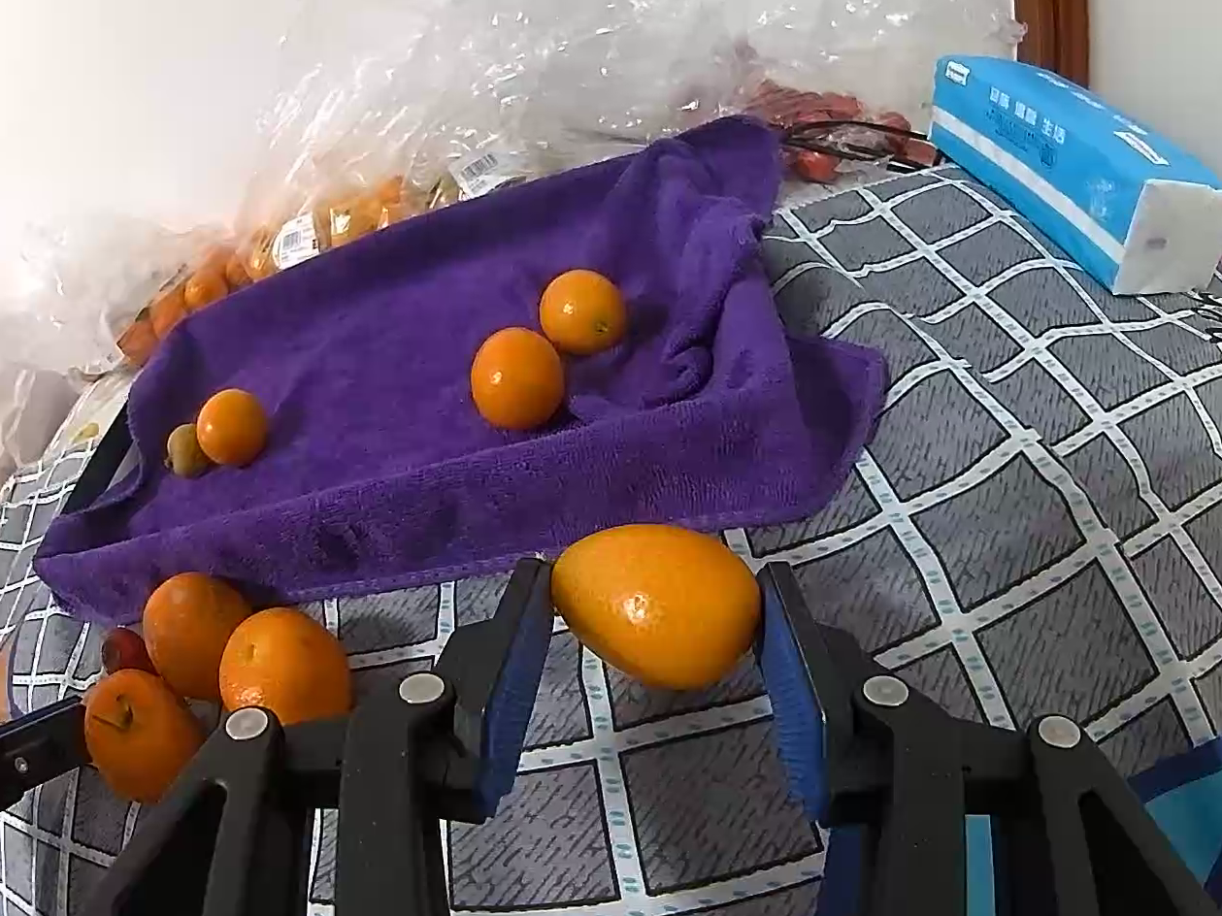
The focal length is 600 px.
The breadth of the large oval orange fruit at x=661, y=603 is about 1.5 inches.
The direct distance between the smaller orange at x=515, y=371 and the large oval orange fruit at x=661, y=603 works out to 4.2 inches.
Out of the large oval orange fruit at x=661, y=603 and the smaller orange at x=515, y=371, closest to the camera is the large oval orange fruit.
